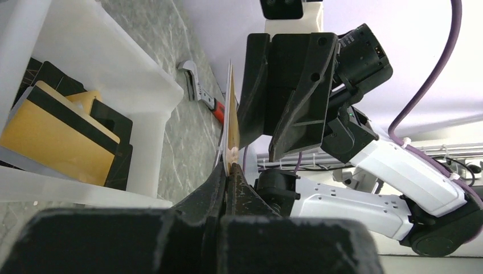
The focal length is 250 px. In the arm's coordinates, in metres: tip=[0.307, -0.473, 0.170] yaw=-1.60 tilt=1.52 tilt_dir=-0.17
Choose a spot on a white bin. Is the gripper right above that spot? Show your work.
White bin: at (62, 31)
Where the gripper would land: (73, 189)
Error right in the picture ≈ -0.071 m
Error up in the picture ≈ 0.081 m
Picture right, in the arm's axes = (cos(yaw), sin(yaw)) = (cos(-1.60), sin(-1.60)) = (-0.029, -1.000)
Picture up, in the arm's axes = (-sin(yaw), cos(yaw)) = (1.000, -0.029)
Move = error right * picture right + error up * picture up = -0.071 * (-0.029, -1.000) + 0.081 * (1.000, -0.029) = (0.083, 0.069) m
Target = tip + move = (0.307, -0.473) + (0.083, 0.069) = (0.390, -0.404) m
Length of the move = sqrt(0.083^2 + 0.069^2) = 0.108 m
Lined up (within 0.02 m)? 0.108 >= 0.02, so no
